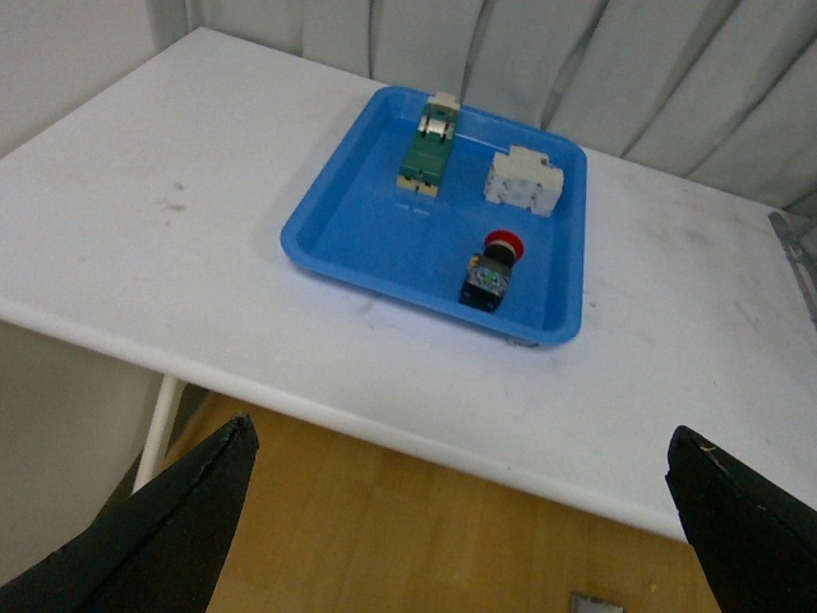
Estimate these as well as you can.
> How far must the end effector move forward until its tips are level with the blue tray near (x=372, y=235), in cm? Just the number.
37.8
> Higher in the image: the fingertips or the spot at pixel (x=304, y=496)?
the fingertips
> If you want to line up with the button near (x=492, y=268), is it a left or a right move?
right
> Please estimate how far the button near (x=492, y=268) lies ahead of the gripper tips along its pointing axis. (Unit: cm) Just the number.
32.2
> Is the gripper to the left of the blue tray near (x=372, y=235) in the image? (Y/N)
N
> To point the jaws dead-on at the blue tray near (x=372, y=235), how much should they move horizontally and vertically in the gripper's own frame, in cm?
left 4.2; down 10.8
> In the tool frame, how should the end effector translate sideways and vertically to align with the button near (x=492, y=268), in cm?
right 6.4; down 11.7
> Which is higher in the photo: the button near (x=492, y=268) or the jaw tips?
the button near (x=492, y=268)
